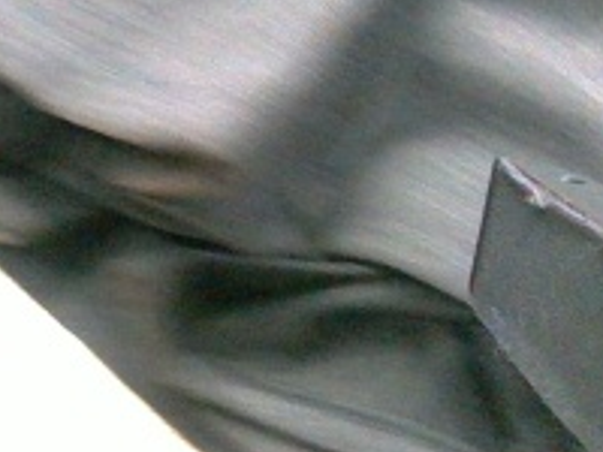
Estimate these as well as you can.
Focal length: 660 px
- How far is the point at (x=110, y=444) from where the picture was taken, in centimetres?
- Somewhere near 14.2 centimeters.
- What depth does the camera see the point at (x=508, y=311) at, in centimetres?
- Its depth is about 10.2 centimeters.
- Length of the straight line joining the point at (x=535, y=342) and the point at (x=13, y=320), in centimetres?
- That's roughly 11.0 centimeters.
- Determine whether the point at (x=535, y=342) is located at a distance greater than 5.9 centimeters from the camera. Answer yes or no.
- yes
- Of the two, the point at (x=13, y=320) and the point at (x=562, y=351), which is closest to the camera?
- Going with the point at (x=562, y=351).
- What's the distance from my viewpoint to the point at (x=7, y=143), in centimetres?
- The depth is 16.0 centimeters.
- How far back from the lens is the point at (x=586, y=357), in centimetres?
- 8.9 centimeters from the camera.
